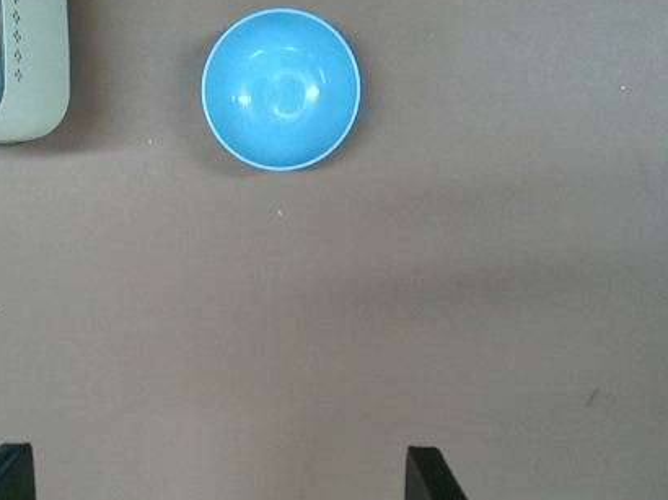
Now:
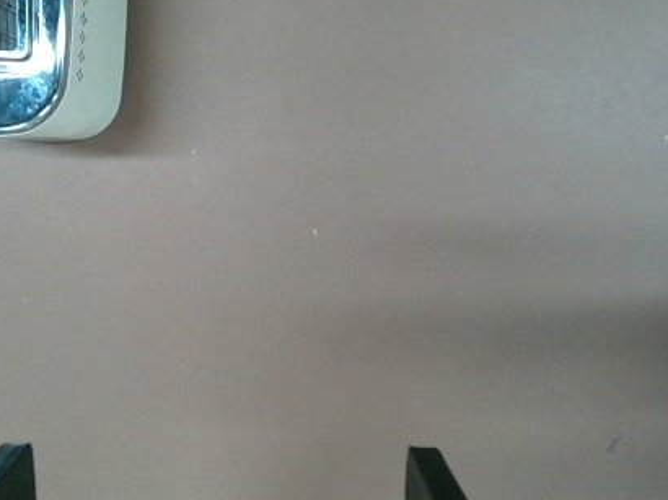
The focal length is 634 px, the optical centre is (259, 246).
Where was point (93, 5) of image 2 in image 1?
[26, 2]
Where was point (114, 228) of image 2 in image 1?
[77, 227]
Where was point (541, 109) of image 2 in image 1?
[496, 70]
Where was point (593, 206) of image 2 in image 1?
[556, 162]
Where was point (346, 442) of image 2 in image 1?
[330, 419]
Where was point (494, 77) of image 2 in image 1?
[446, 40]
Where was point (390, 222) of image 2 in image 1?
[354, 196]
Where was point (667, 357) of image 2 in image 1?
[640, 306]
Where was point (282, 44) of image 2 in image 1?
[229, 25]
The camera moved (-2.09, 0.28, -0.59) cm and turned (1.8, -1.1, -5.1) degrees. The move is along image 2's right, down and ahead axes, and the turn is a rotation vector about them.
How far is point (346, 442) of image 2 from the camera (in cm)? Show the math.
In image 1: (330, 419)
Lens distortion: small
With the camera's turn undone = (330, 419) rotated by (-1.8, 1.1, 5.1) degrees = (326, 447)
Parallax in x = 326 − 346 = -20 px
Pixels from centre = 326 − 259 = 67 px
Depth = (focal length × move right − pixels from centre × move ahead) / parallax = (634 × (-2.09) − 67 × (-0.59)) / (-20) = (-1325.06 − (-39.53)) / (-20) = -1285.53 / (-20) = 64.3 cm
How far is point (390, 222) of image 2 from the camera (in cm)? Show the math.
In image 1: (354, 196)
Lens distortion: small
With the camera's turn undone = (354, 196) rotated by (-1.8, 1.1, 5.1) degrees = (369, 225)
Parallax in x = 369 − 390 = -21 px
Pixels from centre = 369 − 259 = 110 px
Depth = (focal length × move right − pixels from centre × move ahead) / parallax = (634 × (-2.09) − 110 × (-0.59)) / (-21) = (-1325.06 − (-64.9)) / (-21) = -1260.16 / (-21) = 60.0 cm
